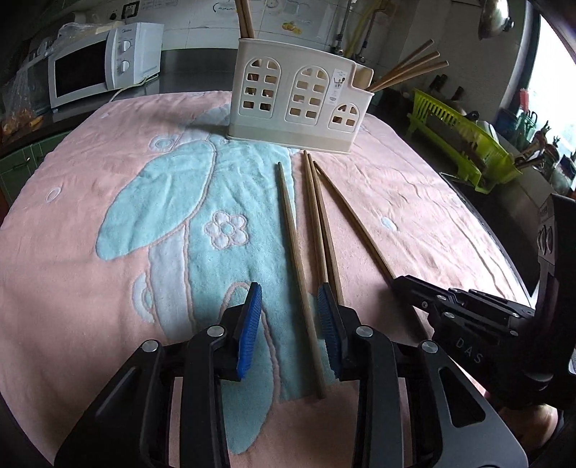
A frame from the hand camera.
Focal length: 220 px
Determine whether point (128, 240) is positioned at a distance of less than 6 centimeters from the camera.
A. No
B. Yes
A. No

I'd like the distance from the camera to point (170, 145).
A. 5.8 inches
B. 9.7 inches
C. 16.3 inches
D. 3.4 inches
B. 9.7 inches

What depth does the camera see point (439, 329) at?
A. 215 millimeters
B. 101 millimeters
B. 101 millimeters

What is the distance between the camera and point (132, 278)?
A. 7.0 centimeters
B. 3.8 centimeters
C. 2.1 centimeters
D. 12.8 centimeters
D. 12.8 centimeters

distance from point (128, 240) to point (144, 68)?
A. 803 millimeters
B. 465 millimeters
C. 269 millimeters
A. 803 millimeters

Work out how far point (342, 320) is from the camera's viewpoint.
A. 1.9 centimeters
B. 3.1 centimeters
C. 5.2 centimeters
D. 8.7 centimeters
D. 8.7 centimeters

